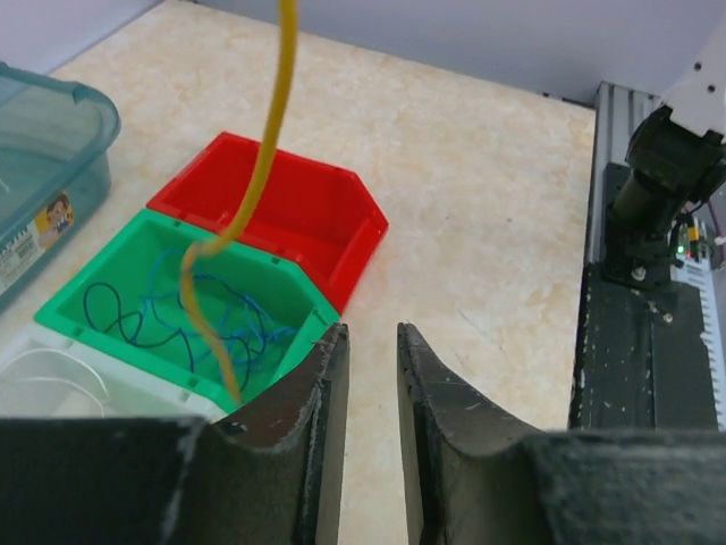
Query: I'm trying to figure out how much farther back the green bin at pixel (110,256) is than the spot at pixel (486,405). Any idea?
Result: Approx. 0.284 m
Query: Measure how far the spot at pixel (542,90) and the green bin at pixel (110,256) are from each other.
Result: Approx. 0.694 m
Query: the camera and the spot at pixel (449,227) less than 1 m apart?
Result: Yes
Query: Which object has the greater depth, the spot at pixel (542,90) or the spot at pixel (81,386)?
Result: The spot at pixel (542,90)
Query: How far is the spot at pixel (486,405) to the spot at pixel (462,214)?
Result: Approx. 0.475 m
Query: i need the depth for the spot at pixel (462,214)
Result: Approx. 0.544 m
